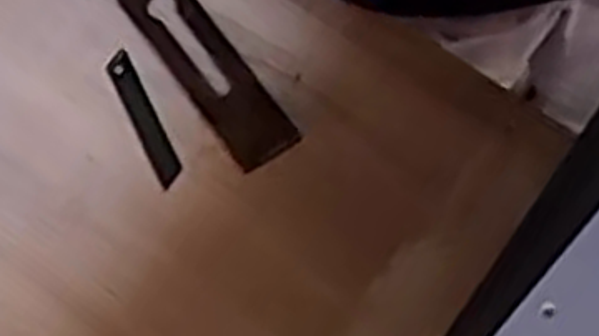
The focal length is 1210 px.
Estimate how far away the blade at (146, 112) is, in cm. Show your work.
Edge pixels: (112, 54), (174, 181)
Physical size ≈ 8.9 cm
Size in pixels = √((174 - 112)² + (181 - 54)²) = 141 px
Distance = focal length × physical size / size in pixels = 1210 × 8.9 / 141 = 76.4 cm
